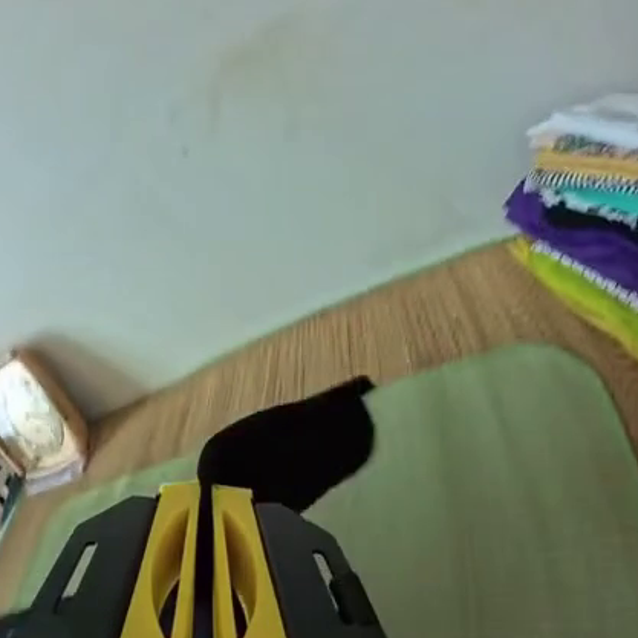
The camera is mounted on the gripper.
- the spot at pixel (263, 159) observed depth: 66.6 centimetres
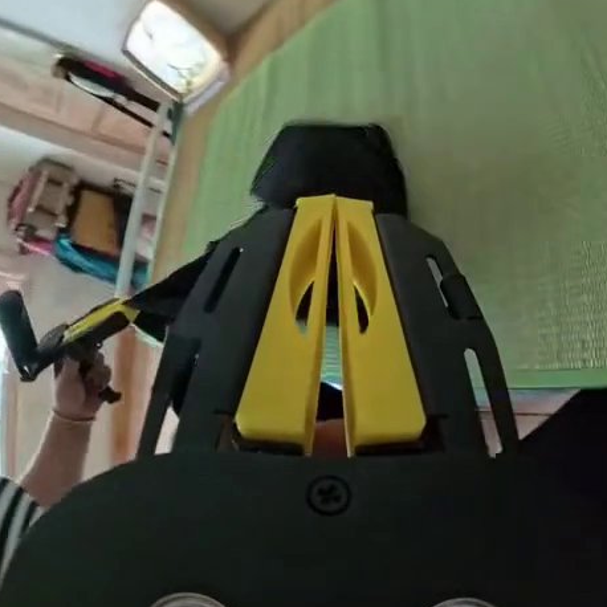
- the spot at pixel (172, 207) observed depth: 100.0 centimetres
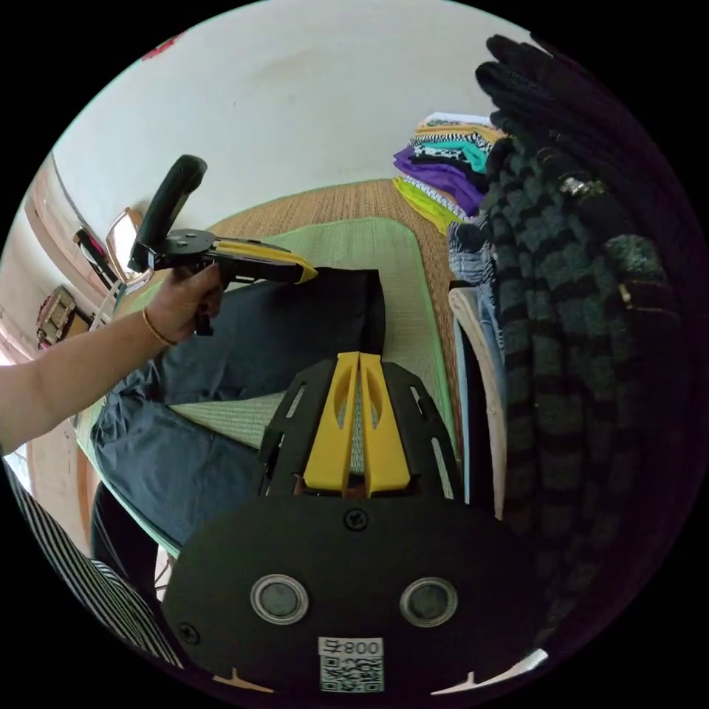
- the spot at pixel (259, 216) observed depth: 47.5 centimetres
